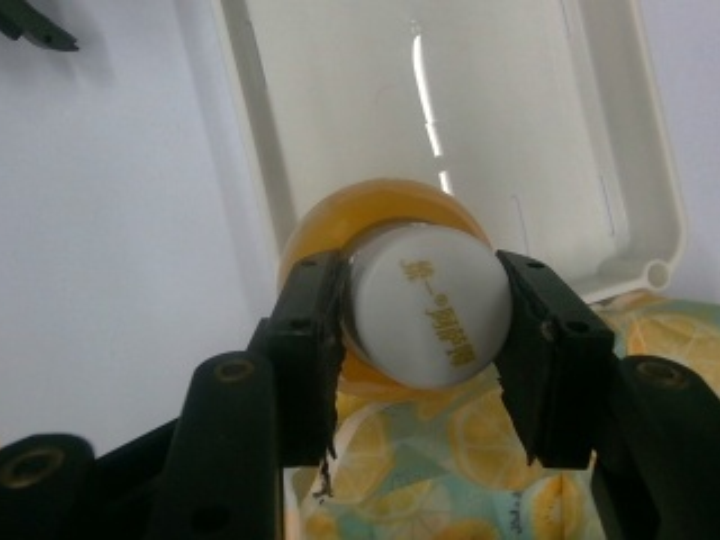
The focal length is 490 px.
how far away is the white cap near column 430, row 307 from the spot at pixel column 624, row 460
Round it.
4 cm
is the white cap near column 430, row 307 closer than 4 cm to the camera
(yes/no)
no
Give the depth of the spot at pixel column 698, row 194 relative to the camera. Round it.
29 cm
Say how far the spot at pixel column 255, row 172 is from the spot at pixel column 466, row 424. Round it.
13 cm
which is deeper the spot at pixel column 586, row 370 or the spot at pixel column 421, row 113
the spot at pixel column 421, row 113
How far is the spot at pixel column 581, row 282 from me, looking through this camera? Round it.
27 cm
